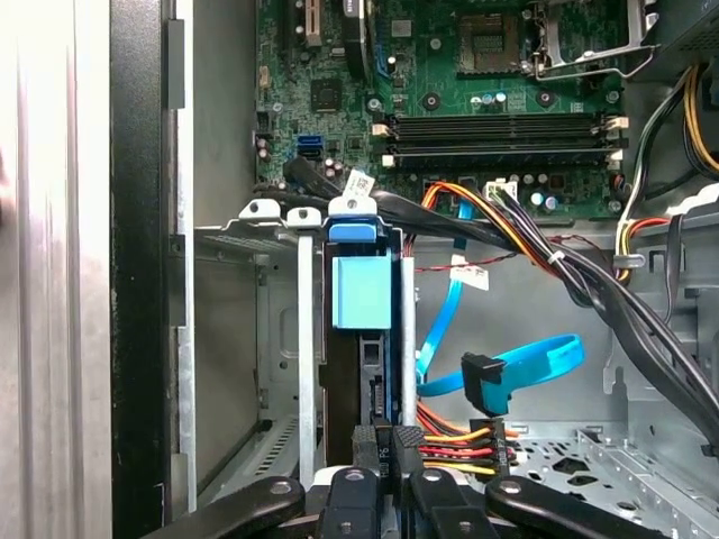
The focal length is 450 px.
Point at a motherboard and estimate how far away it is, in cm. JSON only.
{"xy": [416, 92], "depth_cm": 30.1}
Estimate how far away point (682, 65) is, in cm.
27.7
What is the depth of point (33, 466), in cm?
33.7
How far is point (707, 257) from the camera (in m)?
0.215
